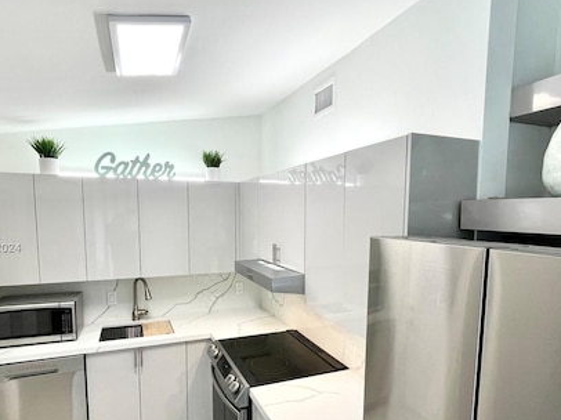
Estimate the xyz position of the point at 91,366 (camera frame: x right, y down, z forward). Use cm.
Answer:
(-134, 113, 246)

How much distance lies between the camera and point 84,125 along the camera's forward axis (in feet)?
10.1

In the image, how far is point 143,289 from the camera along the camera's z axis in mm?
3152

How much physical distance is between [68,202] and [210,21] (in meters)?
1.85

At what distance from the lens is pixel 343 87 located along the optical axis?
222 cm

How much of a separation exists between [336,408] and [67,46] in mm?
2015

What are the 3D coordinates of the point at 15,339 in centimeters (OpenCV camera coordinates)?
(-184, 91, 242)

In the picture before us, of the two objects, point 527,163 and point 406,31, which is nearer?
point 527,163

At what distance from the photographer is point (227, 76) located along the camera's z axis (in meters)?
2.32

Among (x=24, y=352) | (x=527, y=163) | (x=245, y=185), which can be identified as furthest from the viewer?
(x=245, y=185)

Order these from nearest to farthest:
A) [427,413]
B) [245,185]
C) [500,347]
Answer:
[500,347] < [427,413] < [245,185]

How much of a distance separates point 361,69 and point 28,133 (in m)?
2.70

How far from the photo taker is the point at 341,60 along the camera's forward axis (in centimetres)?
223

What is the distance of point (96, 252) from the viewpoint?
277 centimetres

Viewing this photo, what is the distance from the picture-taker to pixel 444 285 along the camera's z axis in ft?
2.60

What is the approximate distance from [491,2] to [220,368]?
2234 millimetres

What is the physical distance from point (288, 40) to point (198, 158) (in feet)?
5.83

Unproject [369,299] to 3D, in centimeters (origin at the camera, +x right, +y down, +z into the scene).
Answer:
(27, 28, 106)

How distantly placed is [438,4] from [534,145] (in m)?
0.68

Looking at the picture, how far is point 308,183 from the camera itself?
1870 mm

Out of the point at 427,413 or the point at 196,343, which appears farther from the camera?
the point at 196,343

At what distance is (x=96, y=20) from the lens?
1.47m

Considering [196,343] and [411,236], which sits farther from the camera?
[196,343]
